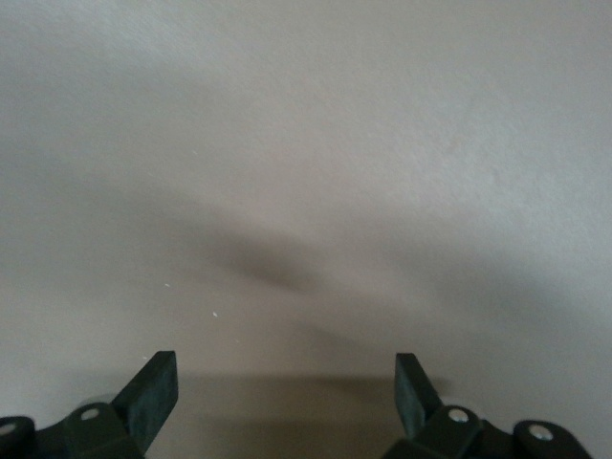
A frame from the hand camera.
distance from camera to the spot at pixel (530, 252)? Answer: 23.4 cm
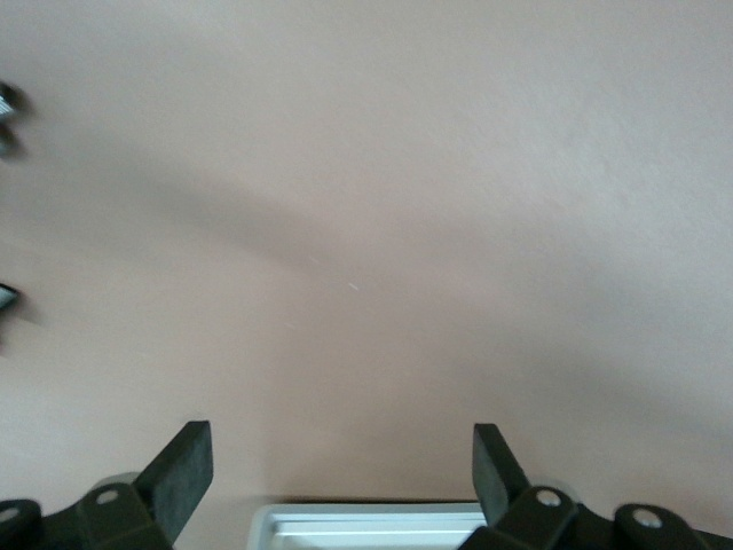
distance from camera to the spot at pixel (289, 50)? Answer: 27.3 cm
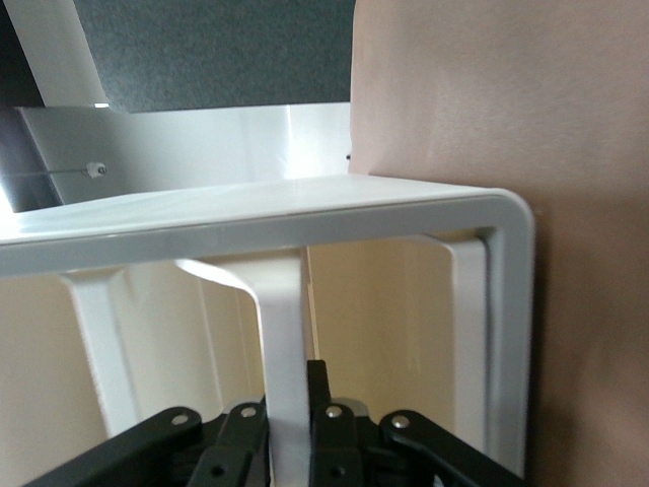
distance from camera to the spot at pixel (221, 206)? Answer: 16.8 cm
